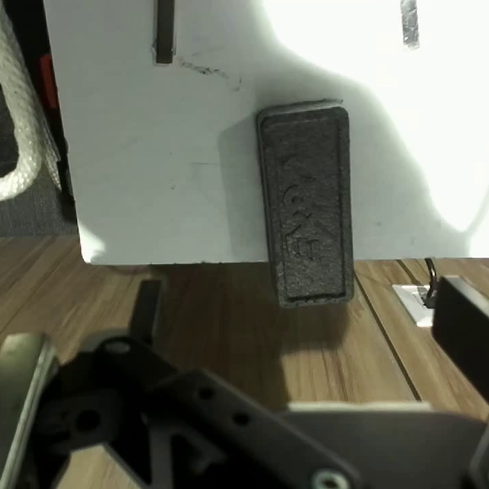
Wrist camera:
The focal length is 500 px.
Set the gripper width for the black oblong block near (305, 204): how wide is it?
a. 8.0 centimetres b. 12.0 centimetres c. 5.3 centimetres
c
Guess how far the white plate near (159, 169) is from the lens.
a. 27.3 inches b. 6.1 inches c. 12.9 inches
c
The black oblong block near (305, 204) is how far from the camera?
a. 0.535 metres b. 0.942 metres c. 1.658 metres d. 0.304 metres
d
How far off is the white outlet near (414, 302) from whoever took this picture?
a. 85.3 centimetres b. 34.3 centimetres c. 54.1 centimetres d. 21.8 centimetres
a
